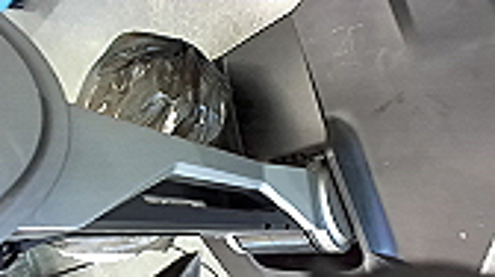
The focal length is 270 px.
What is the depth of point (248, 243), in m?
0.403
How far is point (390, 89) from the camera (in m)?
0.344
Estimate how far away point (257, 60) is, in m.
0.510
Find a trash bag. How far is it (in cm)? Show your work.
Location: (154, 86)
Edges: (95, 62), (224, 102)
Span in pixels = √((224 - 95)² + (102 - 62)²) = 135 px
Actual span ≈ 20.1 cm
Depth = focal length · actual span / span in pixels = 270 · 20.1 / 135 = 40.2 cm
